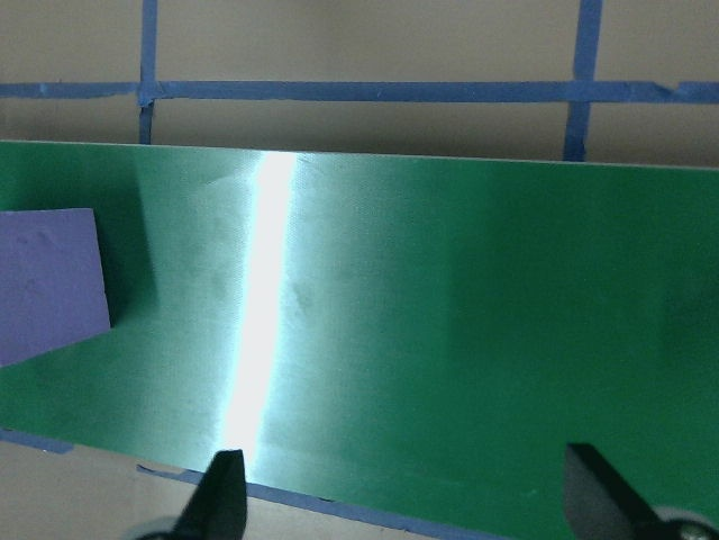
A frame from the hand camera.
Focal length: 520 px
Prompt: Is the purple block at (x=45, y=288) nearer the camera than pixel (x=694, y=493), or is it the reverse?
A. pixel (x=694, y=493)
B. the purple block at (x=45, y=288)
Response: A.

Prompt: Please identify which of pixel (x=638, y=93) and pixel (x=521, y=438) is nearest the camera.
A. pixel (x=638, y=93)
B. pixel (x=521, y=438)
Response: B.

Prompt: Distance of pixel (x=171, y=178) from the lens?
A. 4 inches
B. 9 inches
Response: B.

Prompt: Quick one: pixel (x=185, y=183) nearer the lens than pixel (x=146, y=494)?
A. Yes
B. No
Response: A.

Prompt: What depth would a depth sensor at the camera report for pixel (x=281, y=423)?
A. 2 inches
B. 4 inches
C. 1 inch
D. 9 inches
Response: D.

